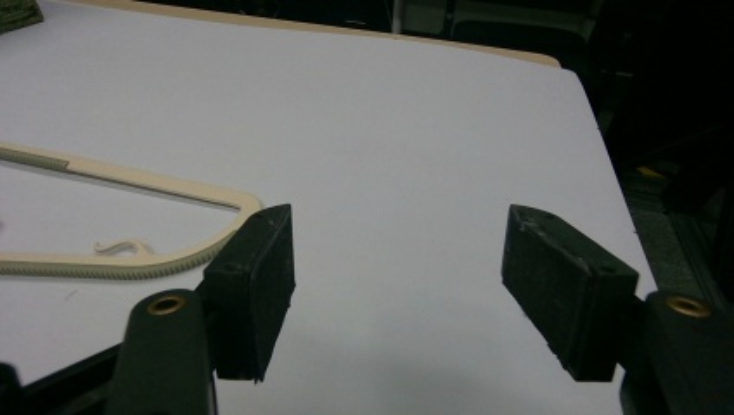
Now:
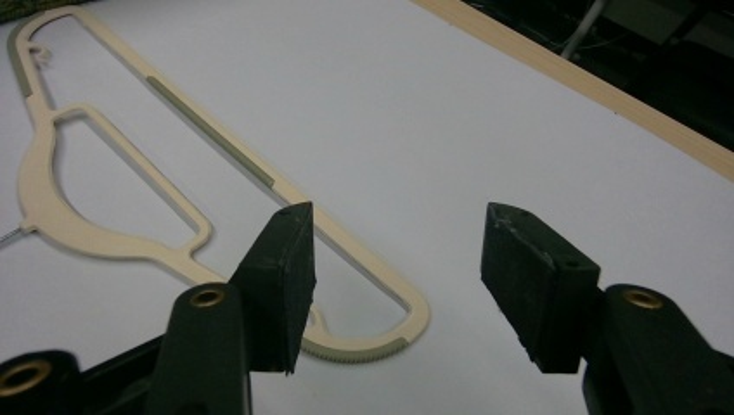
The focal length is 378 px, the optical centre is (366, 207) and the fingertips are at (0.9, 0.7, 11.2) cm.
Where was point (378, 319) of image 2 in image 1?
[207, 227]
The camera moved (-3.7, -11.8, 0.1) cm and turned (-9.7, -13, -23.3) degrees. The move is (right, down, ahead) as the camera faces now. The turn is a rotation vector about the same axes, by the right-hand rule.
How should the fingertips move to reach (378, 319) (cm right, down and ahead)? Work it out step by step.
In image 1: (207, 227)
Lens distortion: small
Without the rotation = (207, 227) rotated by (9.7, 13, 23.3) degrees = (314, 120)
Disparity in y = 120 - 319 = -199 px
Pixels from centre = 120 - 207 = -87 px
Depth = (focal length * move down - pixels from centre * move ahead) / disparity = (378 * (-11.8) - (-87) * 0.1) / (-199) = (-4460.4 - (-8.7)) / (-199) = -4451.7 / (-199) = 22.4 cm
Right of the camera = (x - centre x) * depth / focal length = (378 - 366) * 22.4 / 378 = 0.7 cm
Down from the camera = (y - centre y) * depth / focal length = (319 - 207) * 22.4 / 378 = 6.6 cm
Offset = (right, down, depth) - fingertips = (0.7, 6.6, 22.4) - (0.9, 0.7, 11.2) = (-0.2, 5.9, 11.2) cm
Would the fingertips close on that exact spot? no
